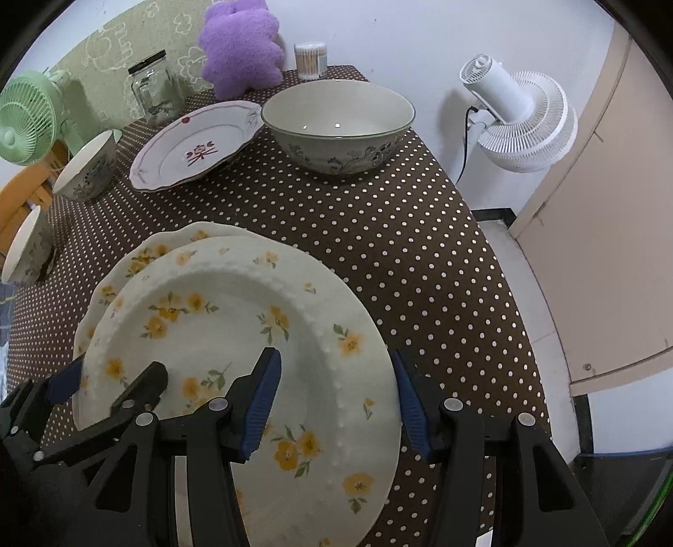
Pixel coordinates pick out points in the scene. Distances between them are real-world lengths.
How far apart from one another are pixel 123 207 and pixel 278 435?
1.006ft

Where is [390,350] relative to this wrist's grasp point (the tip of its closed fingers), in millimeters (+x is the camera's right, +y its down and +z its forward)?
(35, 3, 29)

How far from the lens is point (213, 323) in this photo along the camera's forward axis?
0.464 feet

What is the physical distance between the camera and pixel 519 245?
3.397 feet

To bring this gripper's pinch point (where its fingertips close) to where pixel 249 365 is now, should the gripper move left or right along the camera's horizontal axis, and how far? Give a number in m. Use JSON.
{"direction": "left", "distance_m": 0.048}

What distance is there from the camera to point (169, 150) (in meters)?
0.25

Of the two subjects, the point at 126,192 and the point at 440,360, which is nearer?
the point at 440,360

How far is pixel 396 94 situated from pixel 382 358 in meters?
0.22

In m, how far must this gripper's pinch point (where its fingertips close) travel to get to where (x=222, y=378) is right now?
0.07

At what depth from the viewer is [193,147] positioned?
25.4 centimetres

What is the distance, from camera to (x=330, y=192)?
217 millimetres

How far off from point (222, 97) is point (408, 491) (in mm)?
540

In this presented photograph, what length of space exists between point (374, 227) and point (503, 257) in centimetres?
110.4

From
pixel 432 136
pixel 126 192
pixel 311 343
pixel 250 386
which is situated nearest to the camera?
pixel 250 386

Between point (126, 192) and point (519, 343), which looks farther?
point (126, 192)

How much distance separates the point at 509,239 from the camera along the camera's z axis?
1.05 m

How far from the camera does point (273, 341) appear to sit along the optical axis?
134 mm

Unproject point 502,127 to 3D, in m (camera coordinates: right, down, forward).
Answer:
(0.365, -0.349, 0.395)

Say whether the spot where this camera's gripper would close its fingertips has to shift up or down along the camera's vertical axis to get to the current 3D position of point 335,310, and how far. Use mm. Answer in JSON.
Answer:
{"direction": "up", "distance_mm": 26}

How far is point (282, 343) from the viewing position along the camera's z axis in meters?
0.13

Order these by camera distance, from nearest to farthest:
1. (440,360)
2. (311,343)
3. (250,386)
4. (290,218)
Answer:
(250,386) < (311,343) < (440,360) < (290,218)

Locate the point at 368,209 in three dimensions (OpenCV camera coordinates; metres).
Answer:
(0.029, -0.065, 0.208)

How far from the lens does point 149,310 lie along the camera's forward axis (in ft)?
0.43

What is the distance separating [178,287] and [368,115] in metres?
0.22

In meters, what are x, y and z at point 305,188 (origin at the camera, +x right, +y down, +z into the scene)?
(-0.026, -0.089, 0.220)

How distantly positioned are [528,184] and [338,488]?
49.20 inches

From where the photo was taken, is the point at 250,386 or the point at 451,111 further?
the point at 451,111
